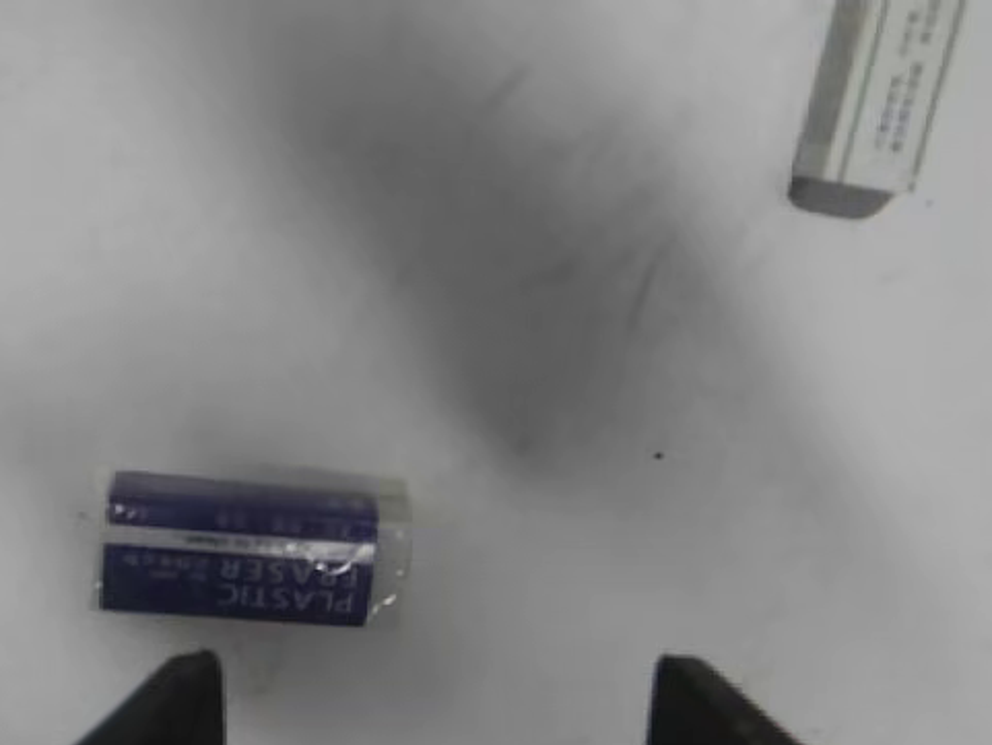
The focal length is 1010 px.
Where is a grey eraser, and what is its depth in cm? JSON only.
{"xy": [877, 104], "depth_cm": 15.6}
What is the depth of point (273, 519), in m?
0.163
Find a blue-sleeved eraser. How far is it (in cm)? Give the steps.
Pixel: (244, 549)
Edges: (99, 533), (410, 555)
Size in the image = sqrt((410 - 99)**2 + (555 - 533)**2) = 312 px
Physical size ~ 5.2 cm
Depth = focal length * physical size / size in the image = 1010 * 5.2 / 312 = 16.8 cm
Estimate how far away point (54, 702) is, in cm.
17.7
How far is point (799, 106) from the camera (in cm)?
16.3
